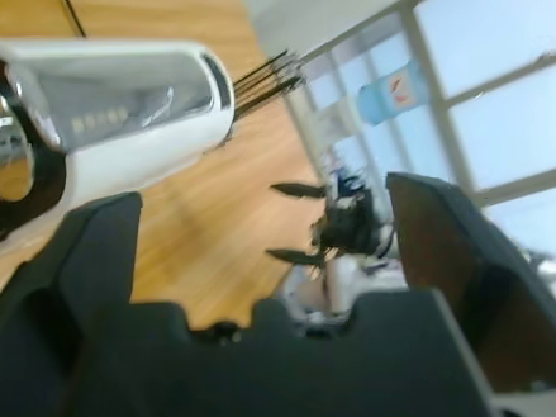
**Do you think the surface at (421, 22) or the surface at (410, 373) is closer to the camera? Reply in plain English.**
In the depth comparison of the surface at (421, 22) and the surface at (410, 373), the closer one is the surface at (410, 373).

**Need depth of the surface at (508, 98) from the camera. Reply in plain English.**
The range from the camera to the surface at (508, 98) is 2.26 m.

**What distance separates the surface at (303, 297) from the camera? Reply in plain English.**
The surface at (303, 297) lies at roughly 0.70 m from the camera.

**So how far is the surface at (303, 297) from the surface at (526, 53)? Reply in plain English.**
A straight line from the surface at (303, 297) to the surface at (526, 53) would be 2.19 m long.

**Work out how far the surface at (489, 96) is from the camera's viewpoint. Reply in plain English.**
The surface at (489, 96) is at a depth of 2.29 m.

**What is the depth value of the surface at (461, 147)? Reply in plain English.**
In this image, the depth of the surface at (461, 147) is roughly 2.44 m.

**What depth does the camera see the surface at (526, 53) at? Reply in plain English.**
The range from the camera to the surface at (526, 53) is 2.15 m.

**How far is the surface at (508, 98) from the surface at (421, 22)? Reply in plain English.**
Taking depth into account, the surface at (508, 98) and the surface at (421, 22) are 0.66 m apart.

